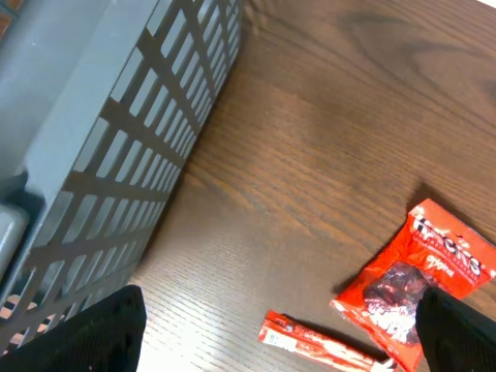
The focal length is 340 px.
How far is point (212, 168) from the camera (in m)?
0.384
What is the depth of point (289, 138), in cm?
39.0
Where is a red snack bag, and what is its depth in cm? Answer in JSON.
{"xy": [437, 254], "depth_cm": 34.6}
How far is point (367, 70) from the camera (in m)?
0.402
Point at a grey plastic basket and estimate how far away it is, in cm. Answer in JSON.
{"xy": [84, 114], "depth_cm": 11.9}
